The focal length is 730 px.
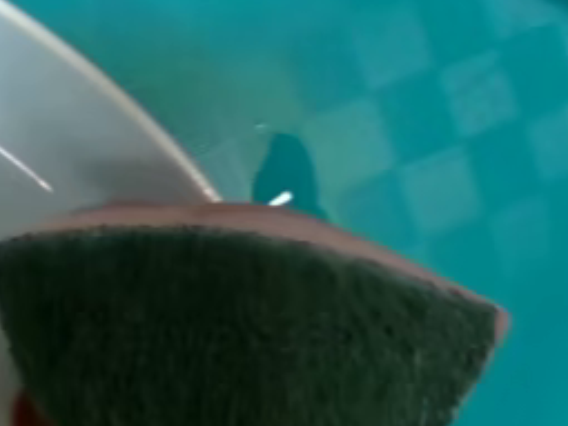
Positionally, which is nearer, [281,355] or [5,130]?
[281,355]

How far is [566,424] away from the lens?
12.8 centimetres

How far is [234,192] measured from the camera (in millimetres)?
111

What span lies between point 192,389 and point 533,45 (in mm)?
92

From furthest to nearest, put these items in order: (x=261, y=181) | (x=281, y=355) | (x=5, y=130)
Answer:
(x=261, y=181), (x=5, y=130), (x=281, y=355)

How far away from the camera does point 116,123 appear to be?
0.092m

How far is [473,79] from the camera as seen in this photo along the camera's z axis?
126 mm

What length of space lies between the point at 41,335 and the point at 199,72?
5.3 cm

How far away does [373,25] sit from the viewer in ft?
0.396

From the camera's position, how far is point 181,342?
0.069 m

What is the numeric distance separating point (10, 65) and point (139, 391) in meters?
0.045

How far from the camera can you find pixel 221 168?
0.111m

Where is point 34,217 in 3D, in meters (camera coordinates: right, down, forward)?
(-0.032, 0.001, 0.091)

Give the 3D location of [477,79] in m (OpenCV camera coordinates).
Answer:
(0.032, -0.022, 0.127)

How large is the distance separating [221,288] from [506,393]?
0.244 feet

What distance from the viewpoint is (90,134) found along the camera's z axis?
0.092 m

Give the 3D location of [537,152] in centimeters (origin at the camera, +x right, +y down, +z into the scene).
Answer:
(4.3, -1.0, 13.0)

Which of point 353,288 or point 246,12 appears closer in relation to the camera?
point 353,288

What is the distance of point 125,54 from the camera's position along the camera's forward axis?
0.107 meters

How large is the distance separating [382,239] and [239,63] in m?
0.036

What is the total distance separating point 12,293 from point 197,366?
22mm

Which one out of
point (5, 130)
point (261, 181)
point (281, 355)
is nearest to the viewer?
point (281, 355)
